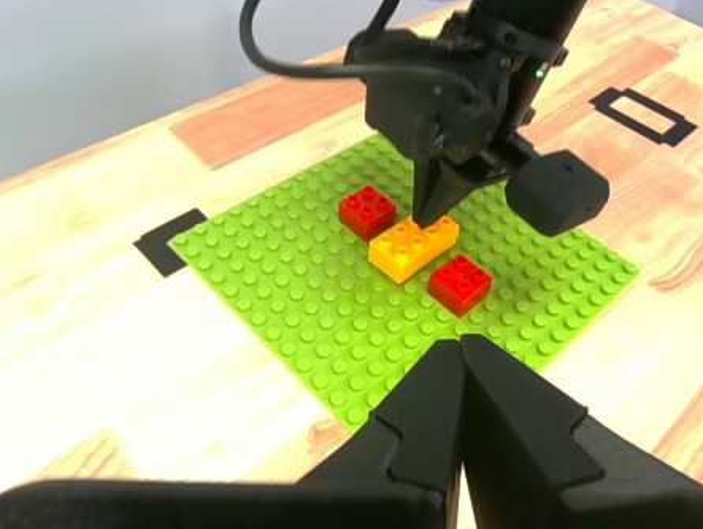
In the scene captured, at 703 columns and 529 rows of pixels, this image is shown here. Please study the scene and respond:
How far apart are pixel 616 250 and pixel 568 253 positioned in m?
0.041

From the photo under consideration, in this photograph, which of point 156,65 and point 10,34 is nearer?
point 10,34

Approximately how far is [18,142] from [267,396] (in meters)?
0.881

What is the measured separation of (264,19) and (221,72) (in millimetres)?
134

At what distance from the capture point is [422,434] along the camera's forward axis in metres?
0.068

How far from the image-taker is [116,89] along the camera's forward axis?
43.92 inches

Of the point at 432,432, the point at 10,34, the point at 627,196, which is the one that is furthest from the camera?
the point at 10,34

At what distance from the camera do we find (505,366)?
0.293 ft

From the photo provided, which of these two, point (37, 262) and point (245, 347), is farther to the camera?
point (37, 262)

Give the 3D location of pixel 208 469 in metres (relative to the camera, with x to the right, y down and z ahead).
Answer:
(-0.078, 0.113, 0.355)

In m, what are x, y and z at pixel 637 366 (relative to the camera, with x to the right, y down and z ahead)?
(0.192, 0.068, 0.407)

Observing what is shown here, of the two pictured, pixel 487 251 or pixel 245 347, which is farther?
pixel 487 251

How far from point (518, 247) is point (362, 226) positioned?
0.401 feet

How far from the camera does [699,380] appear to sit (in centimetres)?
40.0

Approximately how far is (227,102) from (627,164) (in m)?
0.379

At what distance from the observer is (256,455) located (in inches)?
14.22

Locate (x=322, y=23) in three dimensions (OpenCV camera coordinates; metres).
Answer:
(-0.060, -0.519, 1.336)

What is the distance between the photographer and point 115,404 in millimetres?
380

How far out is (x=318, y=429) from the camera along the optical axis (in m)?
0.372

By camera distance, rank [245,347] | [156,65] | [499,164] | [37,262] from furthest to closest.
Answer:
[156,65], [37,262], [245,347], [499,164]

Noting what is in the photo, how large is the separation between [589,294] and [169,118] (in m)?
0.394

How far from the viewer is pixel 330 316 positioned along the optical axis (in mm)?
423

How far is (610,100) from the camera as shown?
63.2cm
